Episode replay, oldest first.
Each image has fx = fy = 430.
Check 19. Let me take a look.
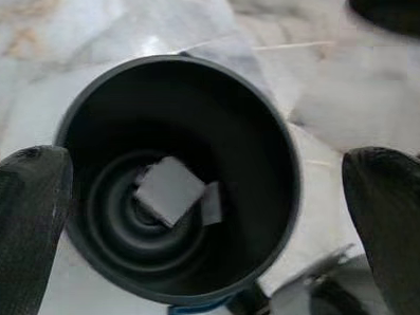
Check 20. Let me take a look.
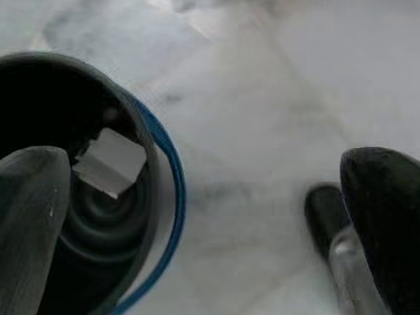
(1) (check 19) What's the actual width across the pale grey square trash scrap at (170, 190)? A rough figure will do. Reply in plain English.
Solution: Approximately 98 mm.
